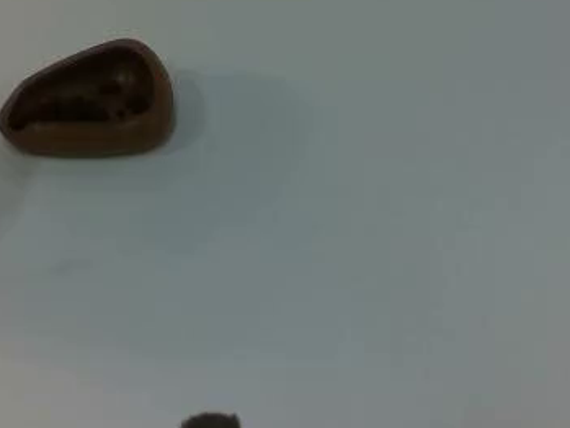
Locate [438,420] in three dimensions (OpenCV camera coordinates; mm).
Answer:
(65, 88, 424)

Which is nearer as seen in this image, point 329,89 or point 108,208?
point 108,208

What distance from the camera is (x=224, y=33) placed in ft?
1.965

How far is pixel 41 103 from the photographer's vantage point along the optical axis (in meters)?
0.530

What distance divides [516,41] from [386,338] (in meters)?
0.219

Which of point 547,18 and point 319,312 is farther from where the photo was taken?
point 547,18

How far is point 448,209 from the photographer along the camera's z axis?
499mm

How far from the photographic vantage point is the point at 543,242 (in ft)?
1.582

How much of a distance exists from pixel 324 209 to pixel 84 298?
0.415 ft

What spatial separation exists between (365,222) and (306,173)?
4.6 cm

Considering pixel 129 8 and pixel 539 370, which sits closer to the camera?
pixel 539 370

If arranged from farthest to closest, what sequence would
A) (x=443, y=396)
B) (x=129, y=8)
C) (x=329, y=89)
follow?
(x=129, y=8)
(x=329, y=89)
(x=443, y=396)

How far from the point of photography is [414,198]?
505mm

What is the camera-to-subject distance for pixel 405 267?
0.478m

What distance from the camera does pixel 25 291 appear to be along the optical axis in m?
0.483

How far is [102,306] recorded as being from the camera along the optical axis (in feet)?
1.557

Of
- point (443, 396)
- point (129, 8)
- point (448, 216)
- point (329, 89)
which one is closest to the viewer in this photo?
point (443, 396)

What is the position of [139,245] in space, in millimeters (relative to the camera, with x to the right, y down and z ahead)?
(-73, 16, 497)

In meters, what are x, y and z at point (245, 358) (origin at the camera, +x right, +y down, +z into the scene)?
(-0.018, 0.066, 0.451)

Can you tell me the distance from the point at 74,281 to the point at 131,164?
80 millimetres

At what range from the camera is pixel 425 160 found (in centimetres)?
52.1

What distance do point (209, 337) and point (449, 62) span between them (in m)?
0.222

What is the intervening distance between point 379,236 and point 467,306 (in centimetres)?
5.8
